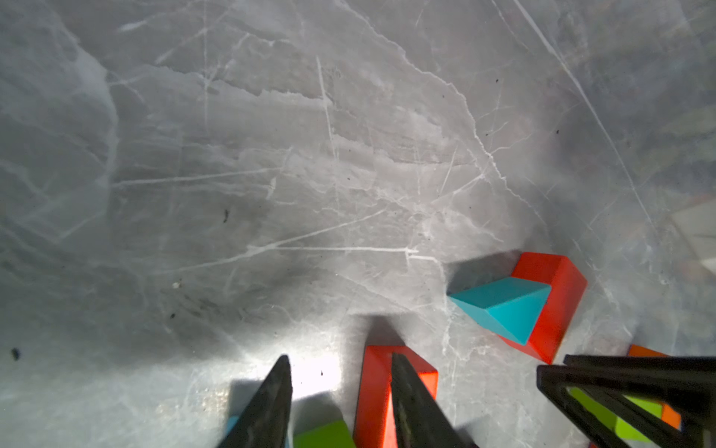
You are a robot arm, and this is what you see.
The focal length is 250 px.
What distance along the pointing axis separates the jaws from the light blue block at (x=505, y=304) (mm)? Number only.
46
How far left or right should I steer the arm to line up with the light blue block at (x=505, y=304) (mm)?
right 89
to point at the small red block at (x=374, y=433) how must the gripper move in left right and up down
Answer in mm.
right 12 and down 56
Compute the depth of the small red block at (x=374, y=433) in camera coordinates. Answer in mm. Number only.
126
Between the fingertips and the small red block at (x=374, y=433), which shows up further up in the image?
the fingertips
